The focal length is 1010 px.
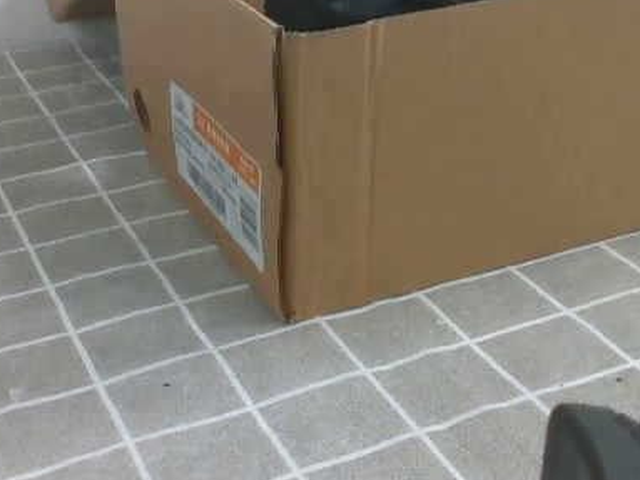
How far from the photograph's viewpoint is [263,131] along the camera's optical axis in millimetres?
391

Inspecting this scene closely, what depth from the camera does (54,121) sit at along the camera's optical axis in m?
0.616

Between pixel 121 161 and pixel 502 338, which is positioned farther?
pixel 121 161

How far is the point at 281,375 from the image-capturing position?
15.65 inches

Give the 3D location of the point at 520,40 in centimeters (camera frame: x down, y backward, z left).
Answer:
(-7.6, -39.9, -7.6)

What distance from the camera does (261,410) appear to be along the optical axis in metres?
0.379

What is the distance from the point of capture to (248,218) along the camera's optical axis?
430 millimetres

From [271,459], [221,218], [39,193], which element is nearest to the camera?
[271,459]

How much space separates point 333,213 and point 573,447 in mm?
305

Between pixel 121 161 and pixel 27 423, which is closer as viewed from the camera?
pixel 27 423

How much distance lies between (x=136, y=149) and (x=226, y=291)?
6.49 inches

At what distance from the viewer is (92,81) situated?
0.674m

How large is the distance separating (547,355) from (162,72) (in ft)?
0.759

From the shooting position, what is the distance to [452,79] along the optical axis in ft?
1.298

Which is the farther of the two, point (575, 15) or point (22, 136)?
point (22, 136)

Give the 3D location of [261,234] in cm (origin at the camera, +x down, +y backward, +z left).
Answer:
(-0.2, -41.9, 2.4)

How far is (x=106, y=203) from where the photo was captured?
1.720ft

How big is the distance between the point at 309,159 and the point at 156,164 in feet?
0.637

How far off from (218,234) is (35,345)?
0.344ft

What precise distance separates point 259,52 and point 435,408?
0.148 meters

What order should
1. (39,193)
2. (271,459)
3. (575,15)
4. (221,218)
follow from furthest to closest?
(39,193)
(221,218)
(575,15)
(271,459)

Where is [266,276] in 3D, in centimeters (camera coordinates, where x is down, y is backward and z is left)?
(1.6, -42.6, 2.2)

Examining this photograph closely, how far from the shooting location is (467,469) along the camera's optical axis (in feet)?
1.159
